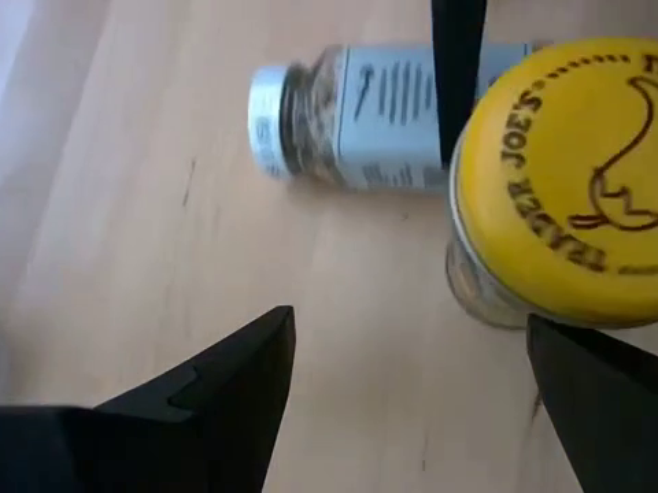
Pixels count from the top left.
Q1. How far is the point at (x=513, y=144) from me, looking through this camera?
A1. It's about 7.2 centimeters away.

Q2. Checking: how far is the white-capped bottle near (x=357, y=102) from my camera right now?
A2. It's about 15.4 centimeters away.

Q3. What is the Euclidean distance between the point at (x=468, y=426) and the point at (x=505, y=412)?
A3. 1.5 centimeters or so.

Q4. Locate a jar and estimate the distance from the camera (cm).
A4. (x=617, y=185), 6.7 centimeters

